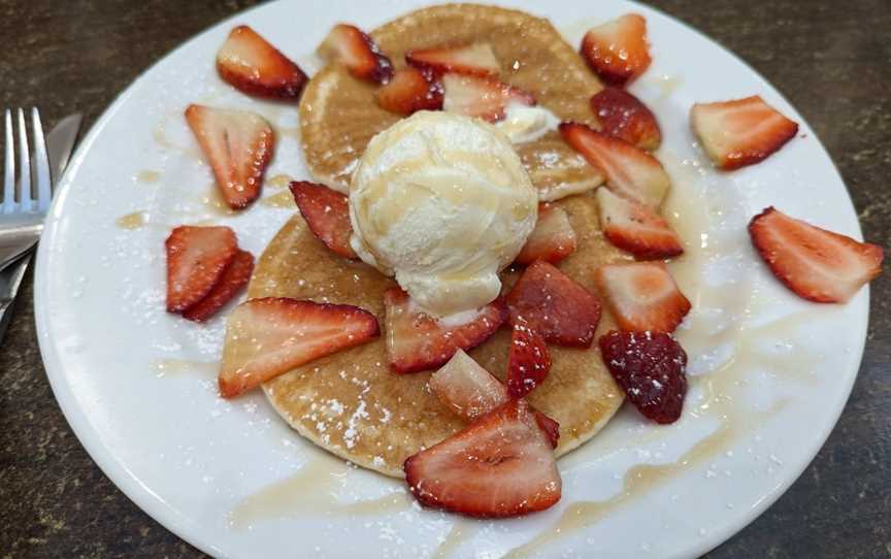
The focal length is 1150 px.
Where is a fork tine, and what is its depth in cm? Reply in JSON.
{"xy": [40, 162], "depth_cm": 43.1}
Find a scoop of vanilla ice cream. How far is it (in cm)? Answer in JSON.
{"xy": [442, 208], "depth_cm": 35.0}
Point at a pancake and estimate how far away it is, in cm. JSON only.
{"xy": [405, 403], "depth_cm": 35.4}
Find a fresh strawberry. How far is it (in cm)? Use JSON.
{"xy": [286, 338], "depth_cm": 36.0}
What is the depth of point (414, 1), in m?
0.469
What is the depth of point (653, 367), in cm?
35.3
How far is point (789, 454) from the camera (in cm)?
33.7
